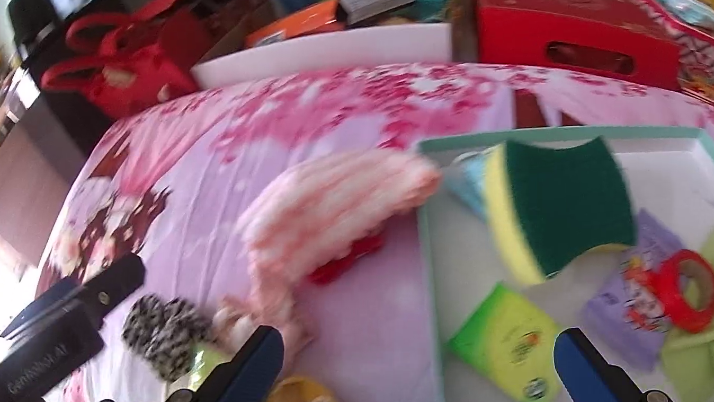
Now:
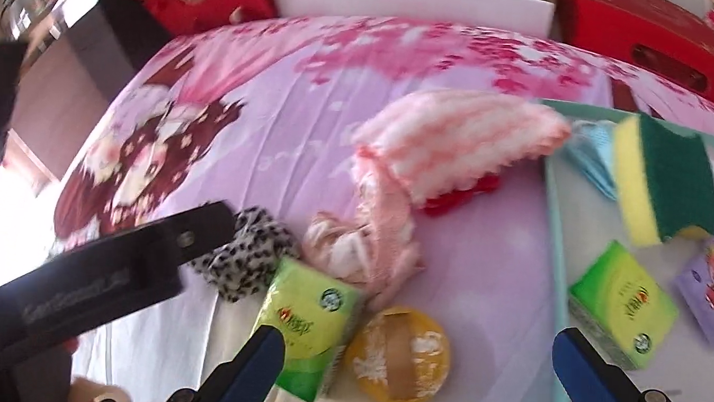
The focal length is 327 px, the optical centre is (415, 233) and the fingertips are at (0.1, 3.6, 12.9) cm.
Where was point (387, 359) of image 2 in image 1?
out of view
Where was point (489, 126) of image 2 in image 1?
[348, 194]
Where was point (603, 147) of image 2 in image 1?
[482, 182]
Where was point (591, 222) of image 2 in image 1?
[480, 262]
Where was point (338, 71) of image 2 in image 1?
[243, 147]
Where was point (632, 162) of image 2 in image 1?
[499, 199]
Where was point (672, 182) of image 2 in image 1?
[556, 208]
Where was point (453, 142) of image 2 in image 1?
[315, 219]
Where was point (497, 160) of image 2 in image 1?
[362, 225]
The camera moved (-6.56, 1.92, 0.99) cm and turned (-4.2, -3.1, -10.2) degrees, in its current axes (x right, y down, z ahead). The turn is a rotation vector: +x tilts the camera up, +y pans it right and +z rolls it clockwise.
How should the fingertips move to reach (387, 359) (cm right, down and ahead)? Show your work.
Match in image 1: out of view, so can't triangulate
Depth ~ 15.0 cm
Right of the camera ~ -1.4 cm
Down from the camera ~ 6.1 cm
Offset = (right, down, depth) - fingertips = (-1.4, 6.1, 15.0) - (0.1, 3.6, 12.9) = (-1.5, 2.5, 2.1) cm
Between the fingers? no
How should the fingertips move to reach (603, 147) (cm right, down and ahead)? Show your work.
Match in image 1: (482, 182)
Lens distortion: too large to triangulate
Depth ~ 18.4 cm
Right of the camera ~ 12.3 cm
Down from the camera ~ -5.6 cm
Offset = (right, down, depth) - fingertips = (12.3, -5.6, 18.4) - (0.1, 3.6, 12.9) = (12.2, -9.2, 5.5) cm
Between the fingers? no
